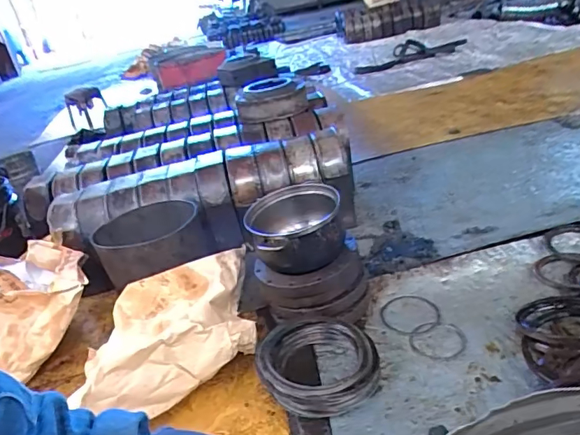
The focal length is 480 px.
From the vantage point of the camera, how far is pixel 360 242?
54.62 inches

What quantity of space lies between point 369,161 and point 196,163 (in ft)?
2.553

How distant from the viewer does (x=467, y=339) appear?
3.234 ft

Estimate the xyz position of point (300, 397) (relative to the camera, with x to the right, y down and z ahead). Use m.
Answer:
(0.019, 0.314, 0.833)

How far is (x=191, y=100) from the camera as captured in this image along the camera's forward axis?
104.85 inches

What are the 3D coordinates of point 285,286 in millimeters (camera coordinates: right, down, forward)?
(-9, 143, 992)

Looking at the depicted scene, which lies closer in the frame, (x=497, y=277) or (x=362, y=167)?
(x=497, y=277)

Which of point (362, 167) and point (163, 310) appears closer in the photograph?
point (163, 310)

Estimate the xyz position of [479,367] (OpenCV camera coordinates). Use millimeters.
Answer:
(367, 291, 926)

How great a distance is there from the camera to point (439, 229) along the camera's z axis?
4.632ft

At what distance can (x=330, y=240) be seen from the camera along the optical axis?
0.982 m

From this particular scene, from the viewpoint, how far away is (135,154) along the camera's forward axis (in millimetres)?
1818

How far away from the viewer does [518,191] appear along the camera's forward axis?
1.621 meters

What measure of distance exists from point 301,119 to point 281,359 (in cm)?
110.1

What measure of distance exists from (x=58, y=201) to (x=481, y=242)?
137.4 centimetres

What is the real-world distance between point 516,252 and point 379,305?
39.1 centimetres

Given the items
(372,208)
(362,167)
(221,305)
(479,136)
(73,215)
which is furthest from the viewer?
(479,136)

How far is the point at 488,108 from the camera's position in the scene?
2605 mm

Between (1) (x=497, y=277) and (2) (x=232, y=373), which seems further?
(1) (x=497, y=277)

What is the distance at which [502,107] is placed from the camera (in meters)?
2.590

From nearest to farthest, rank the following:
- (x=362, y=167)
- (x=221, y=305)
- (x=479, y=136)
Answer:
(x=221, y=305) < (x=362, y=167) < (x=479, y=136)

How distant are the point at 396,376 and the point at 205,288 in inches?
17.08

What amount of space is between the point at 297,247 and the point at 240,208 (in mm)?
454
